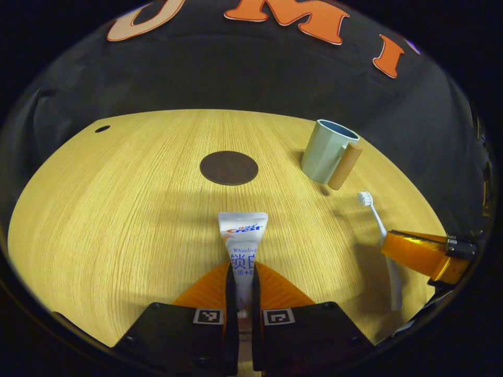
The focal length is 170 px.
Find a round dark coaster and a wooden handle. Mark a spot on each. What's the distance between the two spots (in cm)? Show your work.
Round dark coaster: pixel (229, 168), depth ≈ 28.4 cm
Wooden handle: pixel (352, 152), depth ≈ 19.0 cm
Difference across the image ≈ 17.6 cm
Depth difference = 28.4 − 19.0 = 9.4 cm
Straight-line distance = √(difference across the image² + depth difference²) = √(17.6² + 9.4²) = 20.0 cm
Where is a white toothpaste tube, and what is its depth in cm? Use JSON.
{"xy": [238, 241], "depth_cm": 13.4}
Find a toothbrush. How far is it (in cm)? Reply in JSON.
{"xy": [364, 195], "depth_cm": 18.5}
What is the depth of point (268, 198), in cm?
24.6
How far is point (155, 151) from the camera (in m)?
0.297
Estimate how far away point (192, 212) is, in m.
0.209
